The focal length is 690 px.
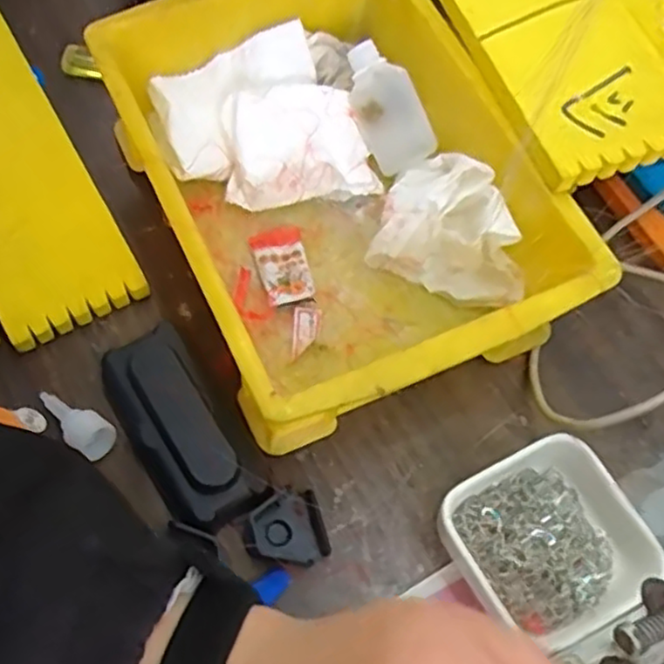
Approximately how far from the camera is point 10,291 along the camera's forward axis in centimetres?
34.8

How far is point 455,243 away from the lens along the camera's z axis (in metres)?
0.397

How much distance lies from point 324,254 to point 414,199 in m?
0.058

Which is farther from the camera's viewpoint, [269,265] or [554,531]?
[269,265]

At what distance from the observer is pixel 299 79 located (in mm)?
412

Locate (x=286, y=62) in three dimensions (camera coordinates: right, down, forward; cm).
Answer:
(-2.8, -15.6, 42.3)

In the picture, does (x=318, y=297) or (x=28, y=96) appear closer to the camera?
(x=318, y=297)

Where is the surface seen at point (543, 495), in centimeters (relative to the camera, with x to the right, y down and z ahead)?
(10.2, 8.1, 34.7)

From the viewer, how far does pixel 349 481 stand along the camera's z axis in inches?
13.88

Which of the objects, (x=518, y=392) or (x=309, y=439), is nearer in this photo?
(x=309, y=439)

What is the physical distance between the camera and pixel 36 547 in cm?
22.9

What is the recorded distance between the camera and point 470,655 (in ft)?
0.630

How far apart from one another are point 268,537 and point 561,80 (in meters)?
0.267

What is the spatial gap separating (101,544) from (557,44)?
1.079 feet

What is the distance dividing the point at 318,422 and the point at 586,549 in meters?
0.141

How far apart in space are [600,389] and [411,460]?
0.112 metres

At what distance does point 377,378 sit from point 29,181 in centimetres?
25.5

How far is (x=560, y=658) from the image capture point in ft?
0.979

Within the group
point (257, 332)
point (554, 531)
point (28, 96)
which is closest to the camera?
point (554, 531)

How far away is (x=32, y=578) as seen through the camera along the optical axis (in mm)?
222

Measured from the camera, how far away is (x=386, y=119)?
418mm

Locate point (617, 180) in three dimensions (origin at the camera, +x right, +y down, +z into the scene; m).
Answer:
(0.157, -0.083, 0.422)

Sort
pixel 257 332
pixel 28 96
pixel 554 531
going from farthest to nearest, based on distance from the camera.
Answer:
pixel 28 96 → pixel 257 332 → pixel 554 531
